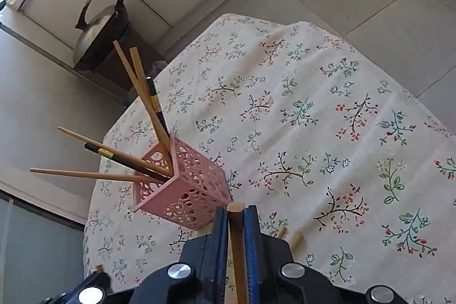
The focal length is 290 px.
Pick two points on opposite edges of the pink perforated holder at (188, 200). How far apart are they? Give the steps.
Physical size ~ 9.2 cm
Edges: (165, 218), (206, 158)
Apparent size = sqrt((206 - 165)**2 + (218 - 158)**2) = 73 px
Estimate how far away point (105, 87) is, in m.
1.011
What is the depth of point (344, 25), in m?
0.741
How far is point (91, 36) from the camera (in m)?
0.890
